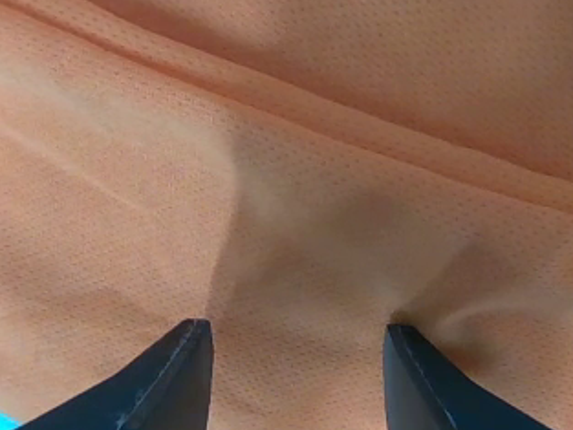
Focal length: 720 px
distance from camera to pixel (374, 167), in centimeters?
12.5

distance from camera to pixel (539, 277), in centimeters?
12.5

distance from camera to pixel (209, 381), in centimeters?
14.8

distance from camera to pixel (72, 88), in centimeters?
13.3

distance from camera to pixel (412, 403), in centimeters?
10.9

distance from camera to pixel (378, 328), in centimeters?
14.5

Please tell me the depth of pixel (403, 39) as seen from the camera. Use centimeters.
11.8

